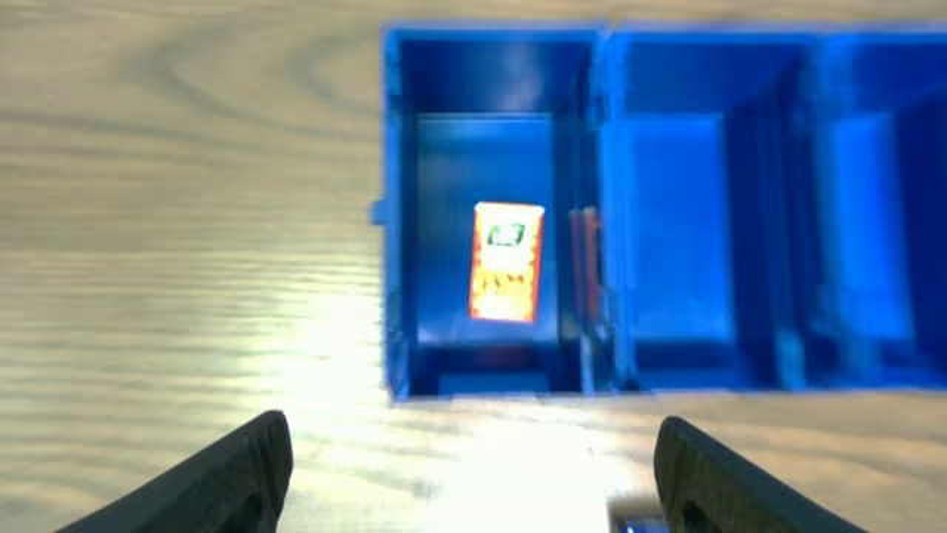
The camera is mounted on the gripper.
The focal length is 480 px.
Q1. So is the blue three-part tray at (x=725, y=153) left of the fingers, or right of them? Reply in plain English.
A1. The side of the gripper that the blue three-part tray is on is the right.

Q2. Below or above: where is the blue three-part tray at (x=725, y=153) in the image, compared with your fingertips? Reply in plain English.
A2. The blue three-part tray at (x=725, y=153) appears above the fingertips in the image.

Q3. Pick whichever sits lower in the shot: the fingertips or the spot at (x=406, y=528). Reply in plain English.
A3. The spot at (x=406, y=528) is lower in the shot.

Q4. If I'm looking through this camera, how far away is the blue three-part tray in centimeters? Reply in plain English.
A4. In camera coordinates, the blue three-part tray has a depth of 29.8 centimeters.

